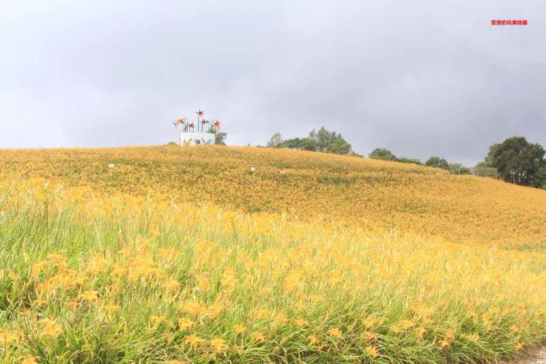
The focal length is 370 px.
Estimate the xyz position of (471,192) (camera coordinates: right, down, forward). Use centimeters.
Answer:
(1425, 73, 2619)

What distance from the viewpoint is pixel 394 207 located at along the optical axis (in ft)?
64.8

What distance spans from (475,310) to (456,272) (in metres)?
1.09

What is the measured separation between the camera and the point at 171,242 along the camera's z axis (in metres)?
3.73

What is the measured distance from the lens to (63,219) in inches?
150

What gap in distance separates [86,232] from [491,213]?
22.0m

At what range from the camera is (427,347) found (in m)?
3.20

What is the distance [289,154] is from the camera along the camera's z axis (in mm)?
31609

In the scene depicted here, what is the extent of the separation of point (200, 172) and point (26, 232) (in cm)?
1870

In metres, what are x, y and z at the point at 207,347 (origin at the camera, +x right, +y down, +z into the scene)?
(-0.43, 1.08, 2.39)

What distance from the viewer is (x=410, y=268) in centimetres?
411

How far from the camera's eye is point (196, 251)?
334cm

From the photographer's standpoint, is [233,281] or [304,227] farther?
[304,227]

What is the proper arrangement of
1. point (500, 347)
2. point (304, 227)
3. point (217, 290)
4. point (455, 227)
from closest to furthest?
point (217, 290) → point (500, 347) → point (304, 227) → point (455, 227)

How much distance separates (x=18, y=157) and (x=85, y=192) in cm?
2139

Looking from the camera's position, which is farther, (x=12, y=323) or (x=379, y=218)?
(x=379, y=218)

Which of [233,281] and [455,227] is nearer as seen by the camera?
[233,281]

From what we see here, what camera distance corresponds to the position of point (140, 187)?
1761 cm

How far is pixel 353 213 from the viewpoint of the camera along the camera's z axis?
1748 cm

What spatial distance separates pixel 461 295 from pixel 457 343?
66 cm

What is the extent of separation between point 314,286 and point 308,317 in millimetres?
453

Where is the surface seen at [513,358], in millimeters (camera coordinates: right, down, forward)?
(2761, 2021, 4195)

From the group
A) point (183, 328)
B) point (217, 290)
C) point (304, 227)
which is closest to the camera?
point (183, 328)
